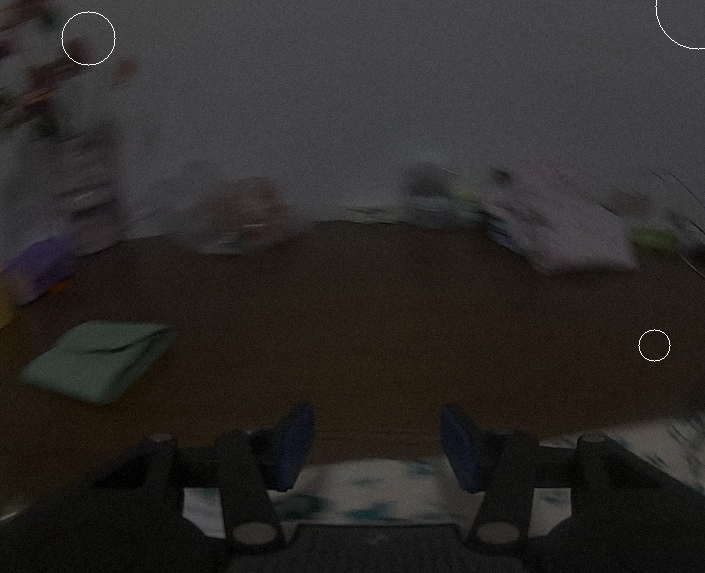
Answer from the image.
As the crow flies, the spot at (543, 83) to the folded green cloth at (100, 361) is 81.1cm.
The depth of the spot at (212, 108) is 70.2cm.
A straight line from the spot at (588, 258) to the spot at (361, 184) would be 42.9cm long.
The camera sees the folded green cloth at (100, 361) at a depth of 32.8cm.
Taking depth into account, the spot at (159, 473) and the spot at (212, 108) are 76.5cm apart.
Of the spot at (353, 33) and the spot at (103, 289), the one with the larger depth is the spot at (353, 33).
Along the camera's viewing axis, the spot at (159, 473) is 7.8cm out.
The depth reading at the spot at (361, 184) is 75.6cm.
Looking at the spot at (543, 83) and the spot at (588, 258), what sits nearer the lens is the spot at (588, 258).
